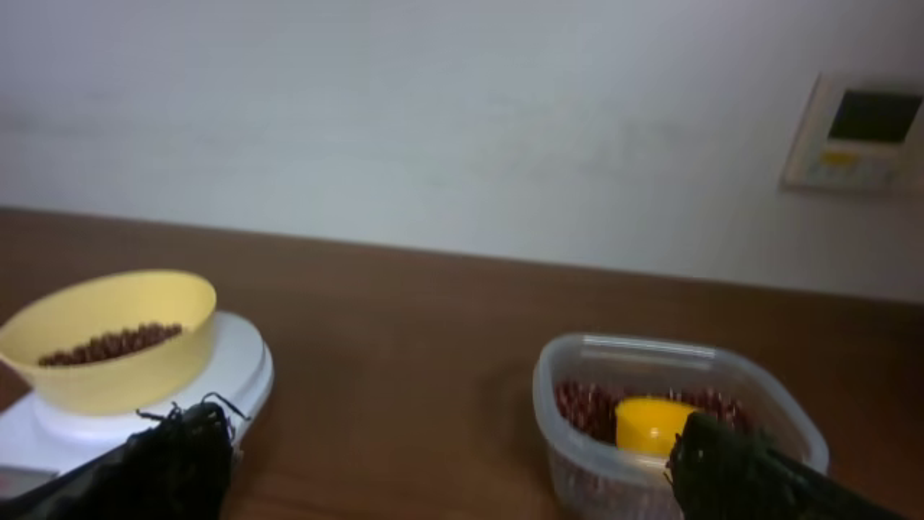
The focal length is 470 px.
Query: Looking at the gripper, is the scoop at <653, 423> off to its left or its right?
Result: Right.
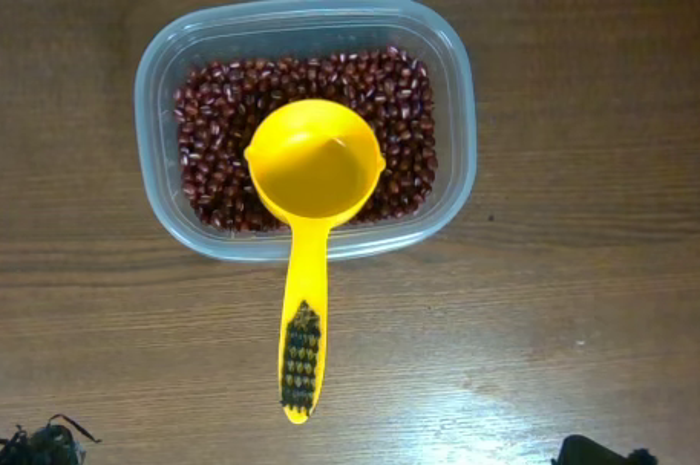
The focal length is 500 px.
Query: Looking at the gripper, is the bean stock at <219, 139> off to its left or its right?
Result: Left.
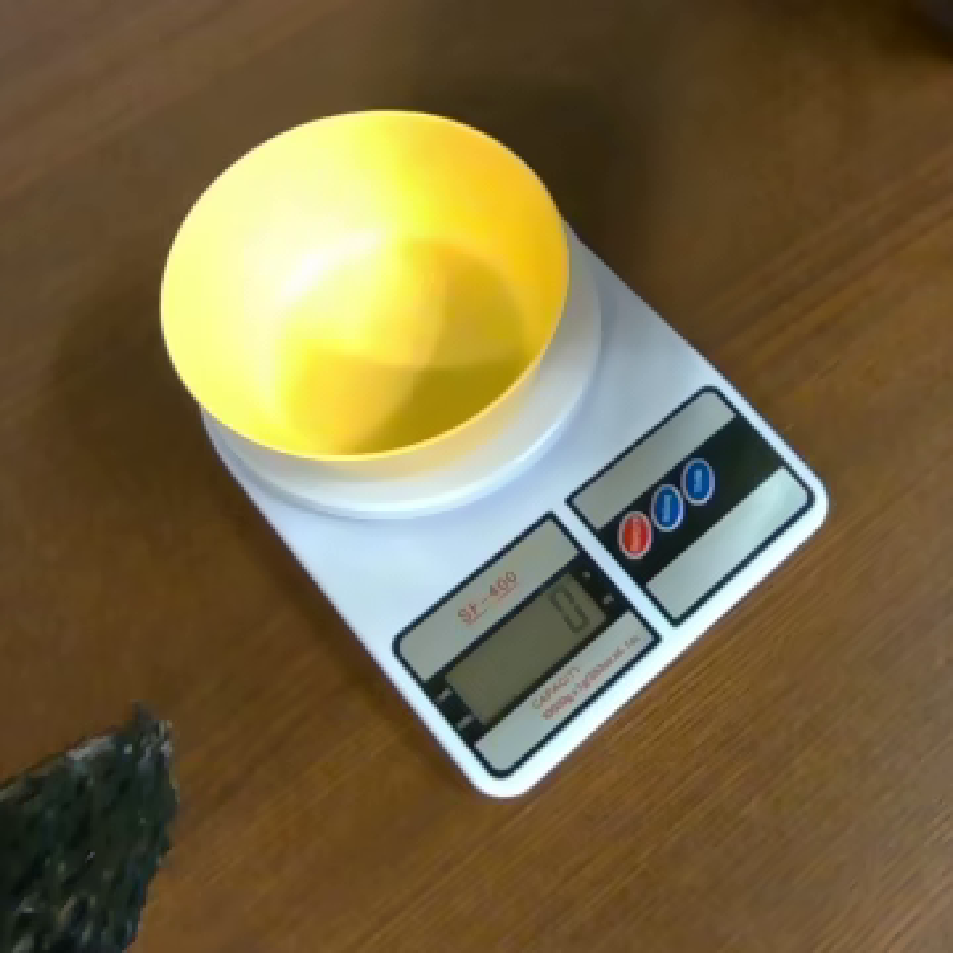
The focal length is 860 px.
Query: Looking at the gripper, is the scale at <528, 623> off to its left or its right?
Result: Left.
